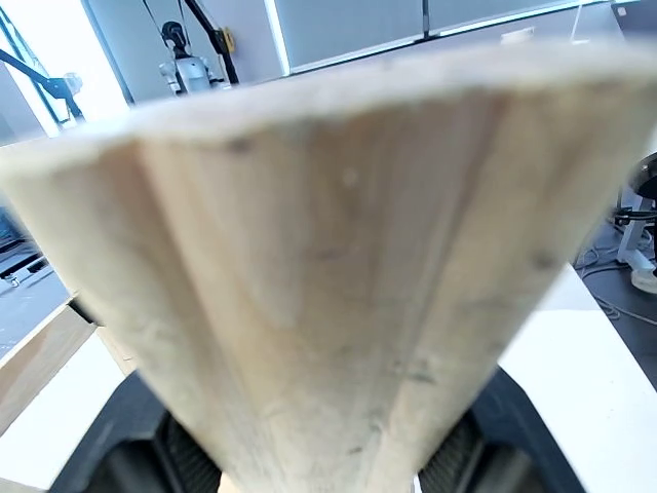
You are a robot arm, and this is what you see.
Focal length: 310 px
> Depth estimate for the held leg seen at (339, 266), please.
5.6 centimeters.
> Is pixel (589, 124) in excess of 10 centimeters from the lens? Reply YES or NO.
NO.
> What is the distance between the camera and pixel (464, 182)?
5.4 centimeters.
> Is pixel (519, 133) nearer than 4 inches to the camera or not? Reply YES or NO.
YES.
